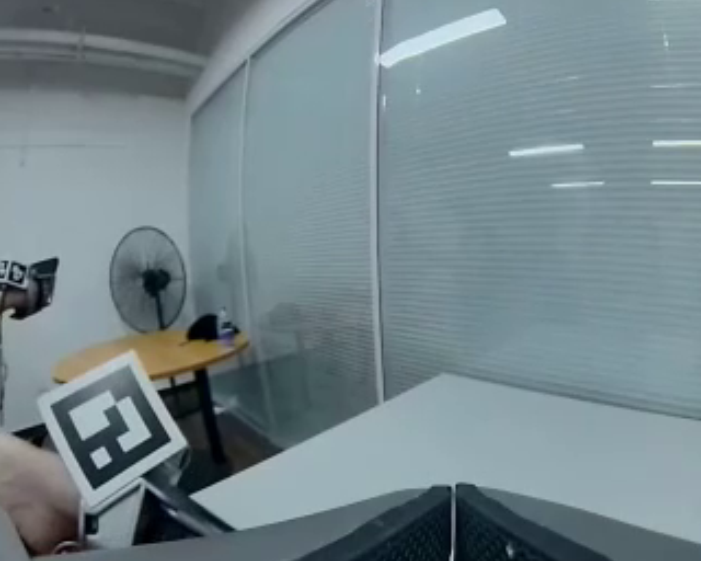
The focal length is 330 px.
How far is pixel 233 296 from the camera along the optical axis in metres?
2.132

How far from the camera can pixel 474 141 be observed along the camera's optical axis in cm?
89.1

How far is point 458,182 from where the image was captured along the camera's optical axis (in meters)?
0.934

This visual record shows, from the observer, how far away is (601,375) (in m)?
0.639

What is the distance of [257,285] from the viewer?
6.135 ft

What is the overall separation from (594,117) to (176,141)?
9.892 feet

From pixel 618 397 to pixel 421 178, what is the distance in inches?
33.94

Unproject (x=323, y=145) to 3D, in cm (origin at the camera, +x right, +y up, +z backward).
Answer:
(-12.6, 55.6, -138.4)

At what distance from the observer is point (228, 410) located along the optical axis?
2.477m

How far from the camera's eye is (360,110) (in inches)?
47.87

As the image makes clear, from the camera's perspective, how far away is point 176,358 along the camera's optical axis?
142.0cm

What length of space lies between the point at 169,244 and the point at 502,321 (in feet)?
8.147

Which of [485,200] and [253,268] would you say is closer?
[485,200]

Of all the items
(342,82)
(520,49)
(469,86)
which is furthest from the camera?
(342,82)

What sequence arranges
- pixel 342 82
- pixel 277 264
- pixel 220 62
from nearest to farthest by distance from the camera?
pixel 342 82
pixel 277 264
pixel 220 62

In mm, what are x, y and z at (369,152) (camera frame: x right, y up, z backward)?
(54, 462, -1190)

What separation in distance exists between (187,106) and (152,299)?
5.329 feet

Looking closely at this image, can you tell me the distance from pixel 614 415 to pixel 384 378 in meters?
0.801

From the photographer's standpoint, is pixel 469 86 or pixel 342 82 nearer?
pixel 469 86

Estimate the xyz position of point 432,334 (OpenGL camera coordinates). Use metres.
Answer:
(0.259, -0.170, -1.026)

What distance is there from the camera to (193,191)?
2604 mm

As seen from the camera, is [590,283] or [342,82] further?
[342,82]

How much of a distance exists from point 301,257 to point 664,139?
1.377 metres
